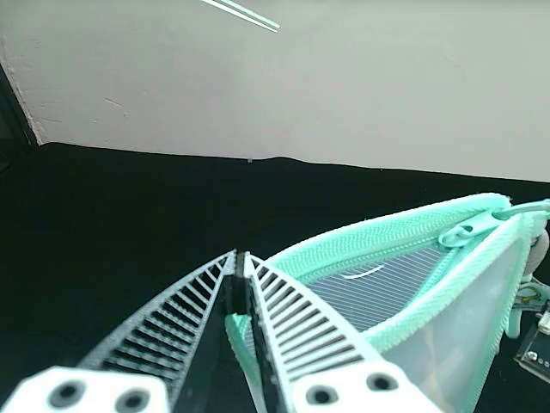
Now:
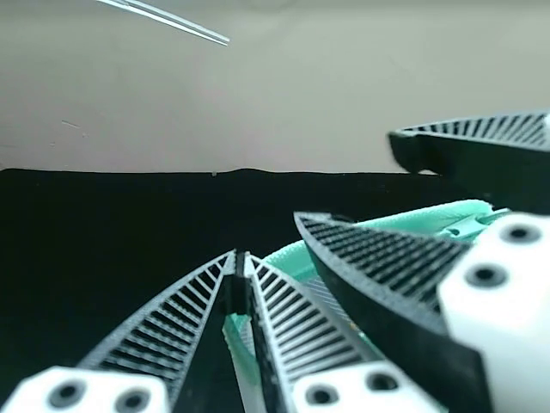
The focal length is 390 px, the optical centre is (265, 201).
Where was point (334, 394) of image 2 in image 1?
on the gripper
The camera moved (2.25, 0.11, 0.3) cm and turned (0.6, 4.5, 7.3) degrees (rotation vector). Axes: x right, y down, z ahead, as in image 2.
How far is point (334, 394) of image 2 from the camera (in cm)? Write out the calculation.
In image 1: it moves with the camera, so can't triangulate
Estimated depth ≈ 7.3 cm
